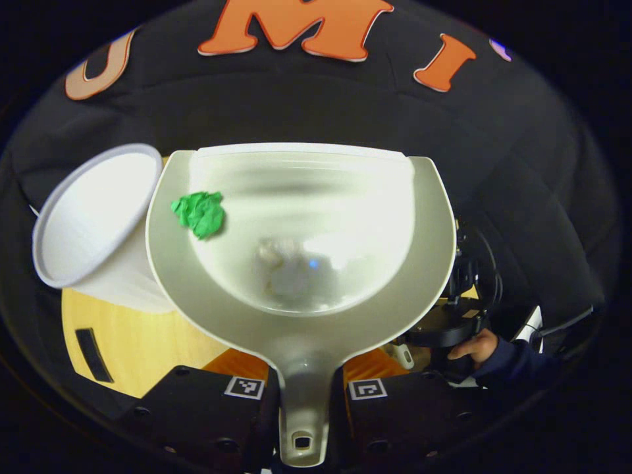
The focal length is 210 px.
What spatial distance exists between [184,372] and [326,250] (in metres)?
0.13

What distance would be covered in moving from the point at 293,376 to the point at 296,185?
0.14 m

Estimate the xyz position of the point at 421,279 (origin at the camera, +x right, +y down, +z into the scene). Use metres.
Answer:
(0.071, 0.032, 0.127)

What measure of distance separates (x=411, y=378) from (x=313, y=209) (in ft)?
0.46

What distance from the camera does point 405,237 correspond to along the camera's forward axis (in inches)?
6.17

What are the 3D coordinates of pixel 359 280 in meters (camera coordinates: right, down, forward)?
(0.032, 0.036, 0.150)

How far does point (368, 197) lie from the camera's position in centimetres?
16.2

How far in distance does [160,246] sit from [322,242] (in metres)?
0.12

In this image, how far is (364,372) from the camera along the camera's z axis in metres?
0.08

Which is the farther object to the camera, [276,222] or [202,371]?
[276,222]

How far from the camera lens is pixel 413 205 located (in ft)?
0.53

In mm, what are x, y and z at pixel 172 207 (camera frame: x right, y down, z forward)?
(-105, -26, 128)

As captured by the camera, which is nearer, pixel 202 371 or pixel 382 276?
pixel 202 371

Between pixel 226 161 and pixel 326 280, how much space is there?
128 mm

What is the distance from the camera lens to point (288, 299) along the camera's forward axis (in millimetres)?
143

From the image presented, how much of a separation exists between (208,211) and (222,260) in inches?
1.70

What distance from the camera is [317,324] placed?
12.7 centimetres

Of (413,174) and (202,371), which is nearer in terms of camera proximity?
(202,371)

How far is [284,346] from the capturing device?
0.10m

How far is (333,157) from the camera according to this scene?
5.85 inches

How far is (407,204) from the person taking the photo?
0.533 feet
